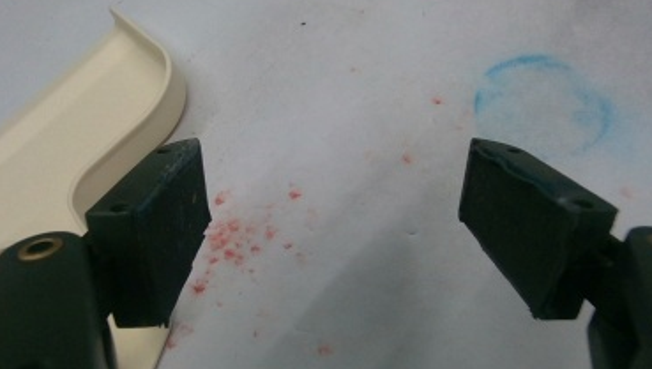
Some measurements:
The depth gap between the spot at x=562, y=332 and the farther spot at x=285, y=97 is 6.3 cm.
Comparing the spot at x=89, y=131 with the spot at x=479, y=170, the nearer to the camera is the spot at x=479, y=170.
Measured in 3D, the distance from the spot at x=580, y=166 to the spot at x=30, y=4 is 35.5 cm.
Measured from the camera, the closer of the spot at x=30, y=4 and the spot at x=571, y=124 is the spot at x=571, y=124.
The spot at x=562, y=332 lies at a distance from the spot at x=89, y=131 of about 22.1 cm.
The scene depth at the spot at x=580, y=166 is 13.3 cm.
